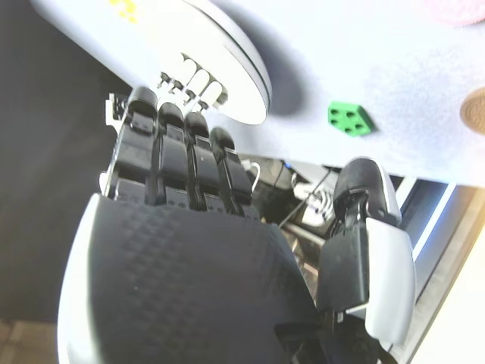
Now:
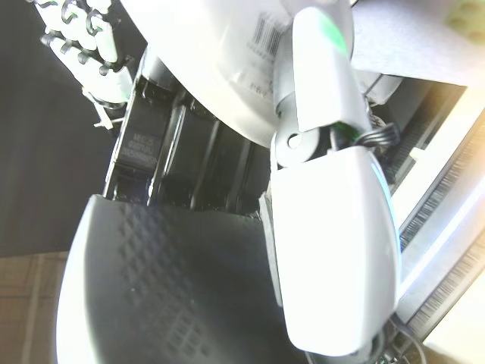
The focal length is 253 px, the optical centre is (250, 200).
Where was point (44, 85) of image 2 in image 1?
[58, 152]
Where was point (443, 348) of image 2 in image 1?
out of view
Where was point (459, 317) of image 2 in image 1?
out of view
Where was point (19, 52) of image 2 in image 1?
[47, 125]
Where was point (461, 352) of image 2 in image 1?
out of view
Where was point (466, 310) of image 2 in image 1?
out of view
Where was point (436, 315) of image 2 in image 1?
out of view
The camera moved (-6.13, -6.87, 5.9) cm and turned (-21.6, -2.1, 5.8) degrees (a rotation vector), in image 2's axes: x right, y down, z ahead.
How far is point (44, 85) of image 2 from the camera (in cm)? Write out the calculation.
In image 1: (58, 152)
Lens distortion: too large to triangulate
Estimated depth ≈ 65.2 cm
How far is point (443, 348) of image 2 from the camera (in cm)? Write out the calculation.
In image 1: out of view, so can't triangulate
Estimated depth ≈ 40.3 cm
